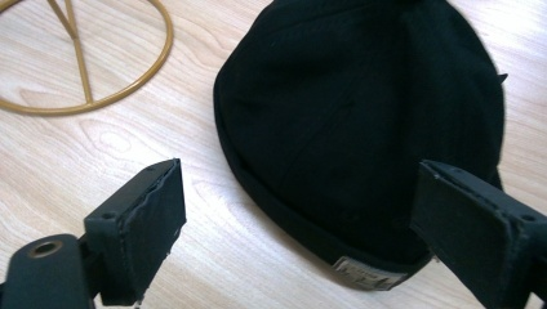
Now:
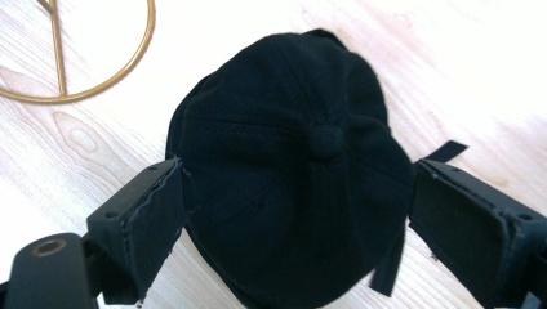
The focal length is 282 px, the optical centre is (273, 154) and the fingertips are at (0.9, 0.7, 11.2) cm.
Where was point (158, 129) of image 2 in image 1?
[194, 116]
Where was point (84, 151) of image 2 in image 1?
[117, 152]
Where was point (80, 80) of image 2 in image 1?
[106, 88]
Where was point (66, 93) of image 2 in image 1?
[92, 101]
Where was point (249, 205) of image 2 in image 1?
[337, 110]
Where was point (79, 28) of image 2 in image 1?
[101, 48]
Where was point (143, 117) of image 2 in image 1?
[177, 109]
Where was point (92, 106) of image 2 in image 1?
[120, 108]
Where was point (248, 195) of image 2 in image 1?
[331, 103]
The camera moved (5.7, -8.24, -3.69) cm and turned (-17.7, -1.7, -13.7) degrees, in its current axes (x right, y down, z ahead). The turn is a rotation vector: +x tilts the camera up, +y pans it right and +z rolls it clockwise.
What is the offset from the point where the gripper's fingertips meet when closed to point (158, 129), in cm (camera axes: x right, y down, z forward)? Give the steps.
Same point in image 1: (194, 116)
Lens distortion: small
With the camera's turn undone = (194, 116) rotated by (17.7, 1.7, 13.7) degrees = (218, 2)
Shift in y = 2 - 129 = -127 px
Pixels from centre = 2 - 154 = -152 px
Depth = (focal length · move down - pixels from centre · move ahead) / shift = (282 · (-8.24) - (-152) · (-3.69)) / (-127) = (-2323.68 - 560.88) / (-127) = -2884.56 / (-127) = 22.7 cm
Right of the camera = (x - centre x) · depth / focal length = (158 - 273) · 22.7 / 282 = -9.3 cm
Down from the camera = (y - centre y) · depth / focal length = (129 - 154) · 22.7 / 282 = -2.0 cm
Offset = (right, down, depth) - fingertips = (-9.3, -2.0, 22.7) - (0.9, 0.7, 11.2) = (-10.2, -2.7, 11.5) cm
Between the fingers? no
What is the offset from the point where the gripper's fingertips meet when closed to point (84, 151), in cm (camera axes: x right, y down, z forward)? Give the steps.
Same point in image 1: (117, 152)
Lens distortion: small
With the camera's turn undone = (117, 152) rotated by (17.7, 1.7, 13.7) degrees = (133, 24)
Shift in y = 24 - 151 = -127 px
Pixels from centre = 24 - 154 = -130 px
Depth = (focal length · move down - pixels from centre · move ahead) / shift = (282 · (-8.24) - (-130) · (-3.69)) / (-127) = (-2323.68 - 479.7) / (-127) = -2803.38 / (-127) = 22.1 cm
Right of the camera ≈ -15.0 cm
Down from the camera ≈ -0.2 cm
Offset = (right, down, depth) - fingertips = (-15.0, -0.2, 22.1) - (0.9, 0.7, 11.2) = (-15.9, -0.9, 10.9) cm
Between the fingers? no
